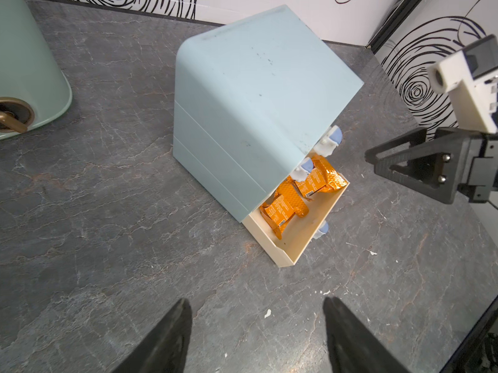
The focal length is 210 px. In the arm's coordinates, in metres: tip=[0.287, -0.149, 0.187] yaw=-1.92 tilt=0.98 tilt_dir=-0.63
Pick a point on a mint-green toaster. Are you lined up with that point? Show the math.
Mint-green toaster: at (15, 89)
Where the gripper would land if lowered vertically: (199, 301)
Offset right in the image ≈ -0.200 m
Offset up in the image ≈ 0.171 m
Image right, in the arm's axes = (cos(yaw), sin(yaw)) = (cos(-1.92), sin(-1.92)) = (-0.342, -0.940)
Image up, in the arm's axes = (-sin(yaw), cos(yaw)) = (0.940, -0.342)
Move = offset right × image right + offset up × image up = -0.200 × (-0.342, -0.940) + 0.171 × (0.940, -0.342) = (0.229, 0.130) m
New position = tip + move = (0.287, -0.149) + (0.229, 0.130) = (0.516, -0.019) m
Distance to move = √(0.229² + 0.130²) = 0.263 m
Lined up (within 0.02 m)? 0.263 ≥ 0.02, so no
